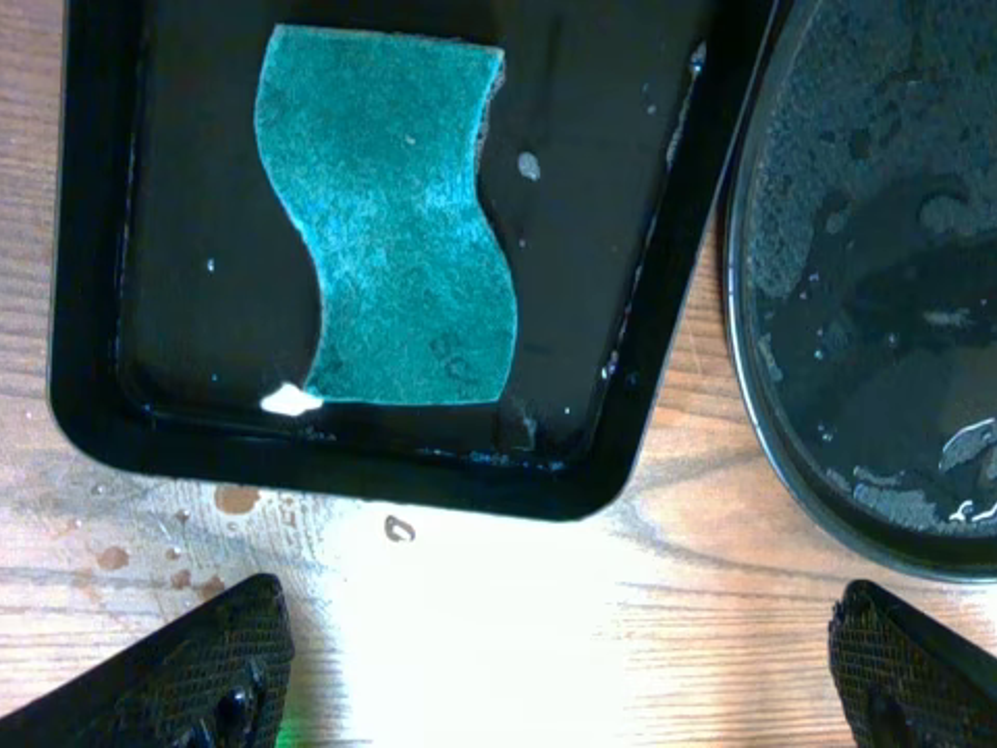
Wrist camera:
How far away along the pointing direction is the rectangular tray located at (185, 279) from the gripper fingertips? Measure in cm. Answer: Close to 14.5 centimetres.
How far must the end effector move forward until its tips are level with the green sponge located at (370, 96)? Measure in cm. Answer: 16.6 centimetres ahead.
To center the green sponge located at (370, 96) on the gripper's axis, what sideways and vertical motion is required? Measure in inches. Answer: It's 2.4 inches to the left and 2.2 inches up in the gripper's frame.
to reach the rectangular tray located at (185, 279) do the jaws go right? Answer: No.
